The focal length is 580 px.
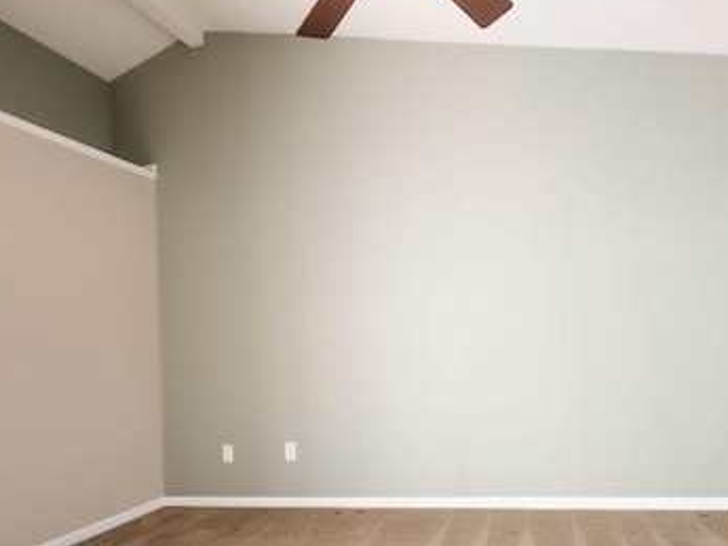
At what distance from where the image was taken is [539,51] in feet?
11.3

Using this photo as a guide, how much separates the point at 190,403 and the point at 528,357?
6.88ft

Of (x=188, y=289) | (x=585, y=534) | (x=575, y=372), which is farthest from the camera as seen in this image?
(x=188, y=289)

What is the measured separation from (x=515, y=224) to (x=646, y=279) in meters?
0.78

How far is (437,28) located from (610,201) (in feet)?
4.64

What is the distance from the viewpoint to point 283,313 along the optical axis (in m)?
3.62

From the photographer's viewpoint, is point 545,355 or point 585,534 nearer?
point 585,534

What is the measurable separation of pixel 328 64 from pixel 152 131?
1.29 meters

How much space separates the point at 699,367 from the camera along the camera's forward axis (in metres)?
3.07

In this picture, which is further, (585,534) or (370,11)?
(370,11)

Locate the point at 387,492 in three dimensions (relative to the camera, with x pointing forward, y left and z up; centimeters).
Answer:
(334, -14, -128)

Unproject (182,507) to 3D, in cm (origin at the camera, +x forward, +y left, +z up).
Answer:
(357, 111, -144)

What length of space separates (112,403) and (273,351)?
948mm

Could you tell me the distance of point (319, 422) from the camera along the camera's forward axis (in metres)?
3.47

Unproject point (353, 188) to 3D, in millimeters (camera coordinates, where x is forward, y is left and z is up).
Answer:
(3614, 58, 517)

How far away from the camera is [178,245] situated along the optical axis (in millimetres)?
3843

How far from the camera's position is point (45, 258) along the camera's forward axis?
9.99 feet

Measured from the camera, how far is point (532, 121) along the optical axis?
11.2 ft

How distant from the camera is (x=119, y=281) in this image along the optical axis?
3.53 metres

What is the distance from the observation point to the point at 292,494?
11.4 feet

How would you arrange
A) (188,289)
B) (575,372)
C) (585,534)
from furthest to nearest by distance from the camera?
(188,289)
(575,372)
(585,534)

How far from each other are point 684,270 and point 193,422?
3045 millimetres
